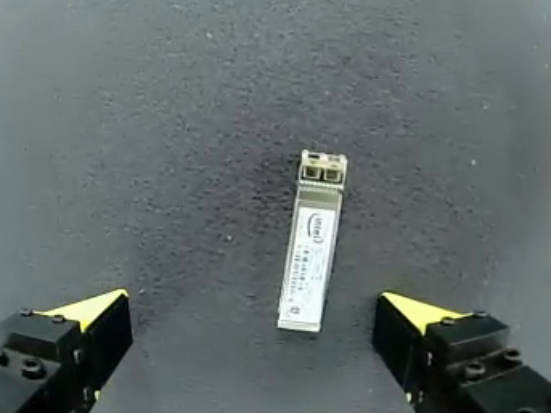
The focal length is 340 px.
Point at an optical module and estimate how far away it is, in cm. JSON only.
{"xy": [310, 240], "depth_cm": 10.0}
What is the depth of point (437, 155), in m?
0.105
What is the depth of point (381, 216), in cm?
10.6
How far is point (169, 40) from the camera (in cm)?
11.8
